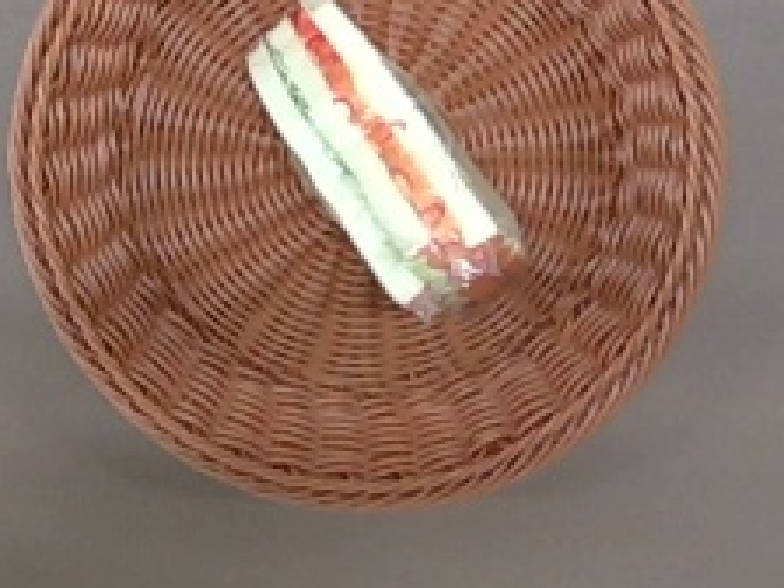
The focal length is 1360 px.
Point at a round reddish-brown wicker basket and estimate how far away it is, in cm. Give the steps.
Pixel: (197, 274)
Opposite edges: (12, 154), (722, 154)
Apparent size = 722 - 12 = 710 px
True size ≈ 29.1 cm
Distance = focal length × true size / apparent size = 1360 × 29.1 / 710 = 55.7 cm
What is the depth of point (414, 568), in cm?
64.7
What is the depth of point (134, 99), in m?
0.596
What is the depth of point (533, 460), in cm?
57.9
